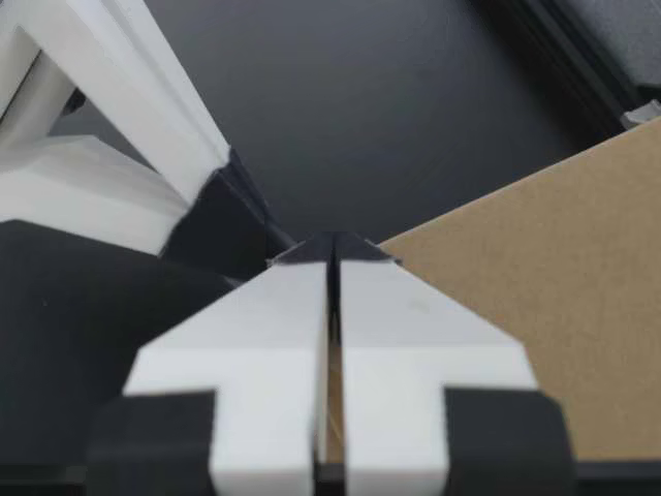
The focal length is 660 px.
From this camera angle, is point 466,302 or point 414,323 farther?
point 466,302

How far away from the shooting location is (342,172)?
31.4 centimetres

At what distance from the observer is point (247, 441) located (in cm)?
5.8

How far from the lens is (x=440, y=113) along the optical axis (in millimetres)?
328

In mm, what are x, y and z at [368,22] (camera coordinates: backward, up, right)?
(-348, 125, 22)

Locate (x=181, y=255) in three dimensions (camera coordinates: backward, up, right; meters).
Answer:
(-0.141, 0.000, -0.031)

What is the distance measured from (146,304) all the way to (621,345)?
0.20m

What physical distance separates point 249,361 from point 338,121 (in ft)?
0.88

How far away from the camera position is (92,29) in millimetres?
110

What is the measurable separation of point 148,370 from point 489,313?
0.332ft

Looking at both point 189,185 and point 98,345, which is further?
point 98,345

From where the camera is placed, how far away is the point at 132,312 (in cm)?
28.2

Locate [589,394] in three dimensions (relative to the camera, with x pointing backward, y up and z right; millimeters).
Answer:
(-146, -30, 58)

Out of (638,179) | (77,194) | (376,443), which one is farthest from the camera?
(638,179)

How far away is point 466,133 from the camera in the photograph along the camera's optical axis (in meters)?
0.33

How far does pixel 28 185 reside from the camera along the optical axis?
124mm

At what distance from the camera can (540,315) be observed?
150 mm

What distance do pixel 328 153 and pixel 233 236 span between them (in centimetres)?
18.5

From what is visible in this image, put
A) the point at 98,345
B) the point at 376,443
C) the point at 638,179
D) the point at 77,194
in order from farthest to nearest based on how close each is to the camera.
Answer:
the point at 98,345, the point at 638,179, the point at 77,194, the point at 376,443

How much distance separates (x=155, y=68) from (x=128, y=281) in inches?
6.92

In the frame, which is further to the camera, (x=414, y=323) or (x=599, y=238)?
(x=599, y=238)

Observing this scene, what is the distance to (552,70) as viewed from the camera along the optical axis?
32.3cm

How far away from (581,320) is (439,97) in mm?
205
